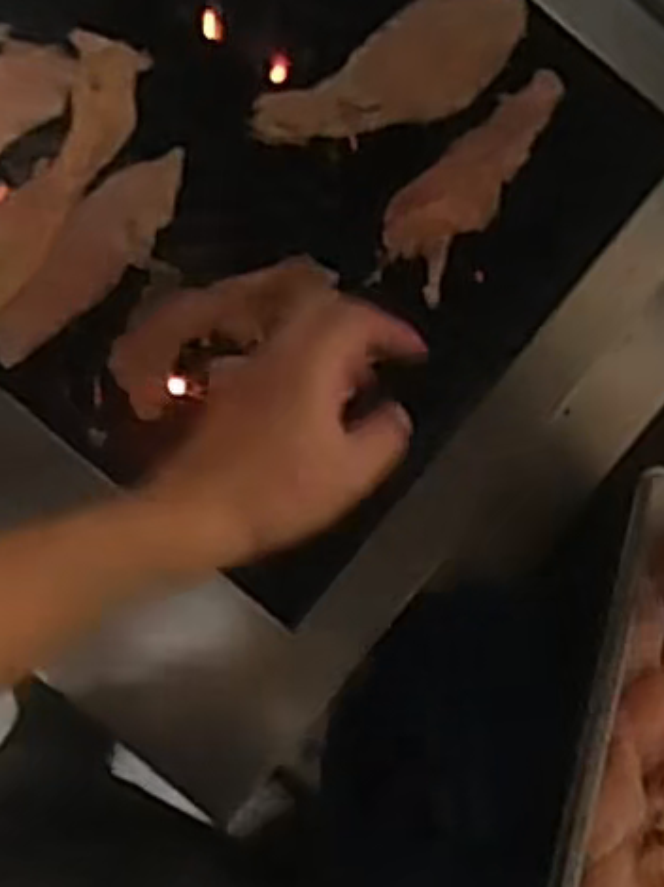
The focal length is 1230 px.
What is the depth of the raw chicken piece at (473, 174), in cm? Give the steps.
Opposite edges: (560, 79), (423, 293)
True size ≈ 14.2 cm
Size in pixels = sqrt((560 - 423)^2 + (293 - 79)^2) = 254 px
Distance = focal length * true size / size in pixels = 1230 * 14.2 / 254 = 68.8 cm
